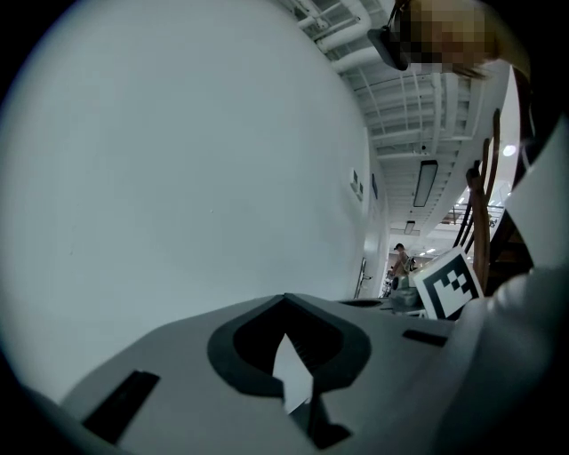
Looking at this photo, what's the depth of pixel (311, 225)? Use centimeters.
The z-distance from the camera to pixel (311, 225) is 34.6 cm.
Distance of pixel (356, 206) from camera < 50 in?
yes
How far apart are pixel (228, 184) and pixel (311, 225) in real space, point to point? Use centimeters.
Going straight from pixel (228, 184) to pixel (311, 225) covers 23.1 cm.
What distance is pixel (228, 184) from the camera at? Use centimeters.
In camera coordinates, pixel (228, 184) has a depth of 18.6 cm.
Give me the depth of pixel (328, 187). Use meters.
From the lens, pixel (328, 187) is about 0.408 m away.
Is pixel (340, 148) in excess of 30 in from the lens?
no
